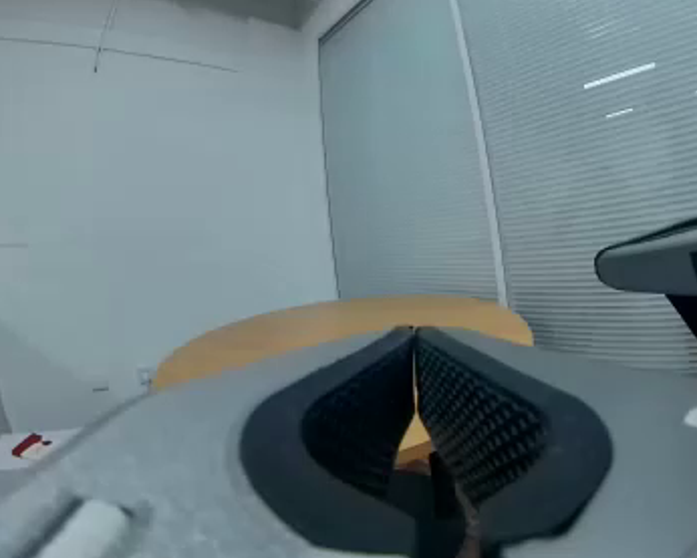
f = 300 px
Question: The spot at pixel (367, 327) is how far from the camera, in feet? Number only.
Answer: 3.2

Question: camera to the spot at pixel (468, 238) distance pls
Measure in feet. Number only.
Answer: 3.7

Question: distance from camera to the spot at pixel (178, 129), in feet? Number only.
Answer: 5.3

